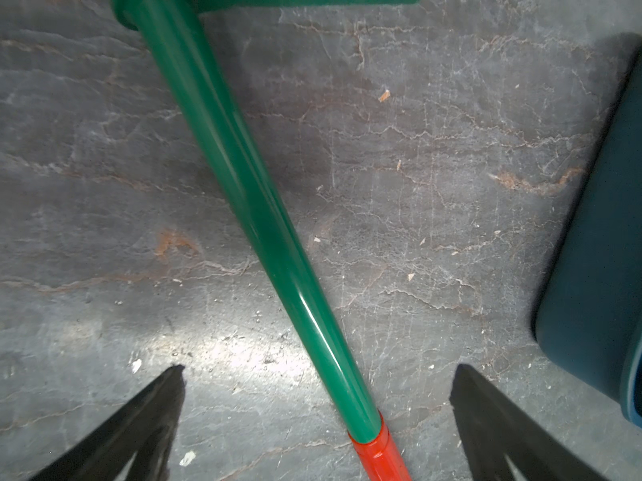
Image-frame vertical shift to point the gripper at the red grip at (383, 462) = down
forward distance from the fingertips along the gripper's pointing direction to the red grip at (383, 462) = 2.7 cm
the red grip at (383, 462) lateral side vs the fingertips = right
